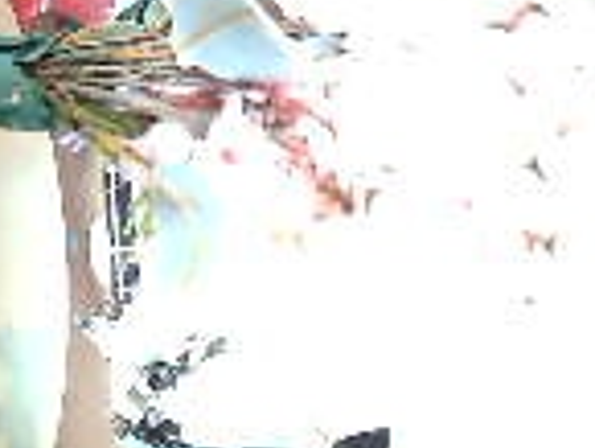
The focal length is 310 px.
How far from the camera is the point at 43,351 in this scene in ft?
1.569

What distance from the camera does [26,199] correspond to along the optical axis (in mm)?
480

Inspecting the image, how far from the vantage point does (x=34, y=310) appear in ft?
1.565

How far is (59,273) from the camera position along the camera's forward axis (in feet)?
1.952

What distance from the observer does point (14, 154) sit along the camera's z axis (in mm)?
433
